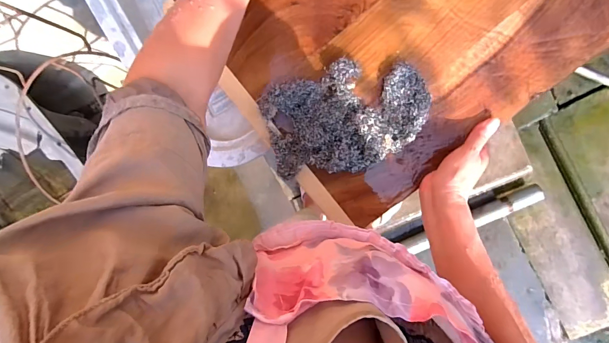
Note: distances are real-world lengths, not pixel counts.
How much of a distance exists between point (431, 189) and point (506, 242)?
3.424 ft

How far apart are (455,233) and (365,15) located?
0.287 m

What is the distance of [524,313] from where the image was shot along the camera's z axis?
130.8 centimetres

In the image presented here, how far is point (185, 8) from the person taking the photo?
12.27 inches

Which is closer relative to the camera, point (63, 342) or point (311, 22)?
point (63, 342)

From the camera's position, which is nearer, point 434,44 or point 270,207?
point 434,44

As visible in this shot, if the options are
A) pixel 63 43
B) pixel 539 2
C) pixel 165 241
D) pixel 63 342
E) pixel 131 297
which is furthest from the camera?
pixel 63 43

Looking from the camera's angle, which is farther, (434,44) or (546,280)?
(546,280)

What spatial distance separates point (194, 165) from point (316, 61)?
0.245 m

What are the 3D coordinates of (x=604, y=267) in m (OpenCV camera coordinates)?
(1.104, 0.352, 1.277)

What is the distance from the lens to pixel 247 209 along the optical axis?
1381 millimetres

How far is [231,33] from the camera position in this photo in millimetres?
349

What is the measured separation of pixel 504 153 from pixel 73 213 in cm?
126.0

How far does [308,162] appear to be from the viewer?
44.8 centimetres

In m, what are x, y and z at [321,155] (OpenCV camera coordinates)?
(0.022, -0.021, 0.441)

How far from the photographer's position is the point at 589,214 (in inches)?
49.77

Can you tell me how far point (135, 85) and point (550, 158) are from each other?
1443mm

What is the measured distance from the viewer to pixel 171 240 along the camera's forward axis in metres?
0.196

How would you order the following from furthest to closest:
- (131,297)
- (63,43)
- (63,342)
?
1. (63,43)
2. (131,297)
3. (63,342)

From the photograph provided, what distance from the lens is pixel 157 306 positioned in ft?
0.525

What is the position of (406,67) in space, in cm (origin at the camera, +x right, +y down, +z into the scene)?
(12.6, -12.9, 43.0)

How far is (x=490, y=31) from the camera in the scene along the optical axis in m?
0.428

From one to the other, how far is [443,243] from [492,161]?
2.974ft
